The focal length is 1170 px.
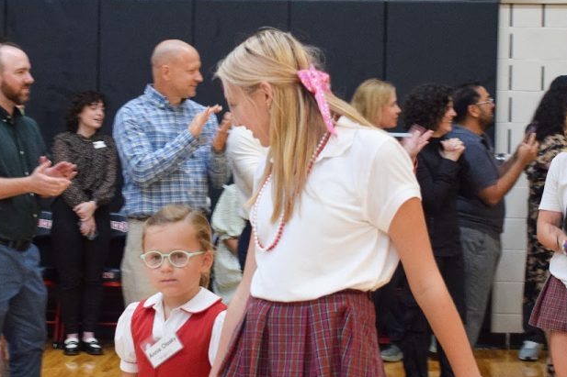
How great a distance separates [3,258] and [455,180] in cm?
221

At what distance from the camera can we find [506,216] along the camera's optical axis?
823 centimetres

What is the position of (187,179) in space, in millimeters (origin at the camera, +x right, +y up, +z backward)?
(-438, 42, -5311)

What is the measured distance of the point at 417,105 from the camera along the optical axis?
5672mm

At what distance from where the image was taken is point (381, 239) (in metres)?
2.41

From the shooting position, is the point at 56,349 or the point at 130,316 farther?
the point at 56,349

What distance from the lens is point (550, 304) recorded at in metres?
4.16

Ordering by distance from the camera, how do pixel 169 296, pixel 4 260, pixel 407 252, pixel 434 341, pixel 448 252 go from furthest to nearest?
pixel 434 341
pixel 448 252
pixel 4 260
pixel 169 296
pixel 407 252

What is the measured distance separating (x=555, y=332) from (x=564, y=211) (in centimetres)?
43

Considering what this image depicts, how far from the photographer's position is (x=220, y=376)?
2.47m

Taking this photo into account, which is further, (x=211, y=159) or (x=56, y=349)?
(x=56, y=349)

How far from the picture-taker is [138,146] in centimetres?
525

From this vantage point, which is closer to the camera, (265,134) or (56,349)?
(265,134)

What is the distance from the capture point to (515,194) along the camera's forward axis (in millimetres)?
8206

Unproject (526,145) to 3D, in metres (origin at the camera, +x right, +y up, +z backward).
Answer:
(1.12, 0.20, -5.48)

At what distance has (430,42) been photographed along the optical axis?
8.12 metres

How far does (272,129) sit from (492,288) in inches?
230

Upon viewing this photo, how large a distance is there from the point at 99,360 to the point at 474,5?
350 cm

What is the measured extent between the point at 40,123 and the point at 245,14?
5.34ft

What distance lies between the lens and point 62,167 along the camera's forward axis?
14.5 ft

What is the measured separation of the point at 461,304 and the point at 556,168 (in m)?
1.75

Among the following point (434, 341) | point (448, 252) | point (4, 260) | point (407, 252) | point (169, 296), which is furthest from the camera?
point (434, 341)

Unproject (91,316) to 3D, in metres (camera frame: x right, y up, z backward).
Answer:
(-1.26, -0.85, -7.67)
